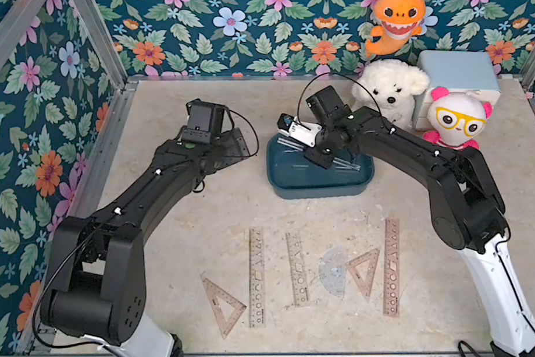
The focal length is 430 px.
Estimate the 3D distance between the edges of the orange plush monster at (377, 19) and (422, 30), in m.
0.110
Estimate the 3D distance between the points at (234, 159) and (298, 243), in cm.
24.4
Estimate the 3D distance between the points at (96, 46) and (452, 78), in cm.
92.2
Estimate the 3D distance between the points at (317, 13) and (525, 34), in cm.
57.0
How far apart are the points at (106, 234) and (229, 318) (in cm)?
43.7
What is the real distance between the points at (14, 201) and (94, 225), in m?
0.501
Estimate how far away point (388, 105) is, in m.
0.980
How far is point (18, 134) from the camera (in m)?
0.855
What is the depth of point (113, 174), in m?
1.034
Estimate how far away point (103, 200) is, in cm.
98.9
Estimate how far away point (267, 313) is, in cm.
83.4
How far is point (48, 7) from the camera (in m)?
0.949
